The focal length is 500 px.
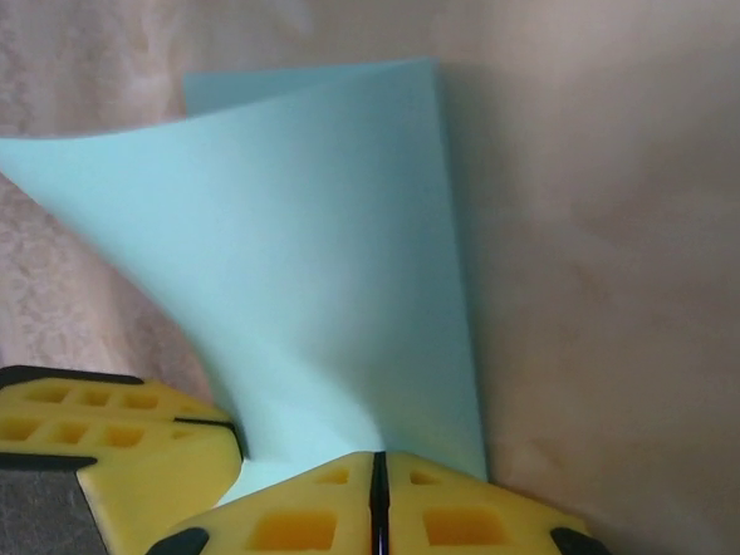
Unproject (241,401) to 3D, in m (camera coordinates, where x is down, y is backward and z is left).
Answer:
(0.034, -0.135, 0.035)

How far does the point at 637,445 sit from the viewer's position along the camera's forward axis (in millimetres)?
59

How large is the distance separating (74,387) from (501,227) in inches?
5.23

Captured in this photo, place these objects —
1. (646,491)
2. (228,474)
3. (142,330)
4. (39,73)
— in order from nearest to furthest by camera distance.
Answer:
(646,491)
(228,474)
(142,330)
(39,73)

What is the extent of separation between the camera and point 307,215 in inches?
3.72

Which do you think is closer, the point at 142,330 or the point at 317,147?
the point at 317,147

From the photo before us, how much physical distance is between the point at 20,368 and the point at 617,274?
16.2 centimetres

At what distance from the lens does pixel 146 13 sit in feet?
0.425

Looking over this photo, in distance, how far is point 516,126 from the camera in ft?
0.205

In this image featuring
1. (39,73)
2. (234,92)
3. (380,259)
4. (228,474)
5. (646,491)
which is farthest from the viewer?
(39,73)

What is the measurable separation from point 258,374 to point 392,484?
59 mm

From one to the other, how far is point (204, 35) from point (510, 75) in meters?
0.080

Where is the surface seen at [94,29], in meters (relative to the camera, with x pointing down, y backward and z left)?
(-0.078, -0.157, 0.087)

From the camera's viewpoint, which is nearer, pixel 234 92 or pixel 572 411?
pixel 572 411

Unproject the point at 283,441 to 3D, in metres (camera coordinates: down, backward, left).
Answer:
(0.042, -0.125, 0.022)

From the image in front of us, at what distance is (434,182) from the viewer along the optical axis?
0.240ft

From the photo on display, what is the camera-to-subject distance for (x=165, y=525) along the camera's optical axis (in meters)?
0.120

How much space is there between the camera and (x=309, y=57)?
0.088m

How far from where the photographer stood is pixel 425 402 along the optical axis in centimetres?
8.5

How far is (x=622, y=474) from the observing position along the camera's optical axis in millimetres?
61

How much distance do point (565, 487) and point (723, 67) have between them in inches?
2.14

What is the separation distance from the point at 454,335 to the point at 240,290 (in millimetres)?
63

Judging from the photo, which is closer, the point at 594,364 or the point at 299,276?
the point at 594,364
